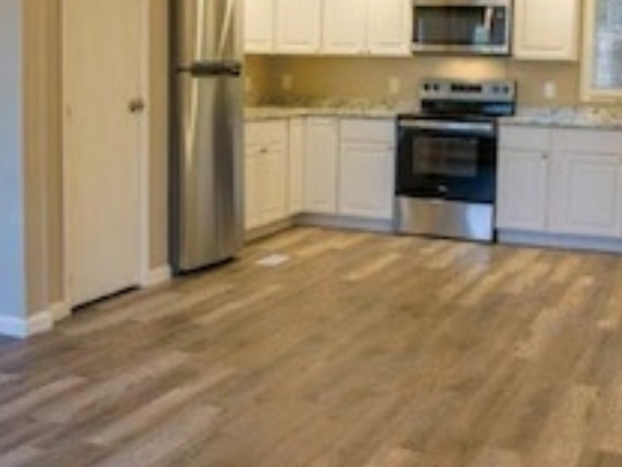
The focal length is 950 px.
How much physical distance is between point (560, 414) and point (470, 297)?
173 cm

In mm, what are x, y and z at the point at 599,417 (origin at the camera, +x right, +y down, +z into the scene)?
(1044, 658, 3477)

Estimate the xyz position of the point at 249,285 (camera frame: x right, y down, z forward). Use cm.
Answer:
(-35, 29, 541)

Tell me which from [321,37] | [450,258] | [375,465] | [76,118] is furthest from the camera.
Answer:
[321,37]

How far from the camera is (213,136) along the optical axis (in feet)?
18.4

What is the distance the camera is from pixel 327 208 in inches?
287

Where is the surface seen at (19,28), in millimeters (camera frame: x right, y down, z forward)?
(-1277, -901, 4122)

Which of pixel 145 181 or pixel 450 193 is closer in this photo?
pixel 145 181

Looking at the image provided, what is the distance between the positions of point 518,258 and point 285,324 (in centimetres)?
224

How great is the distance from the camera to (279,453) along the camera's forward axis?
3138 millimetres

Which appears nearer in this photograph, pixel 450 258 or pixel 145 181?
pixel 145 181

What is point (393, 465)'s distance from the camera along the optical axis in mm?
3055

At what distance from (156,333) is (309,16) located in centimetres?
374

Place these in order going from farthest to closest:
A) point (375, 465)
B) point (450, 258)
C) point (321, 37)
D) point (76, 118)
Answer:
point (321, 37)
point (450, 258)
point (76, 118)
point (375, 465)

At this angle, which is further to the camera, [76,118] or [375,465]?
[76,118]

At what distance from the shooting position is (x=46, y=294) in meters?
4.44

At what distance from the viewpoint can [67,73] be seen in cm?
455

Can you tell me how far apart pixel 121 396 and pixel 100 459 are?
56 centimetres

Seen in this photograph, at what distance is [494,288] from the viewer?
5427 millimetres

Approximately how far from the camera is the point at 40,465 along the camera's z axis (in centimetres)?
302

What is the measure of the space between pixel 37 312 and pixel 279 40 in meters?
3.74

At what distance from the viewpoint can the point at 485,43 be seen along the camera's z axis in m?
6.93

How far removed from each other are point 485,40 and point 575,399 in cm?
387
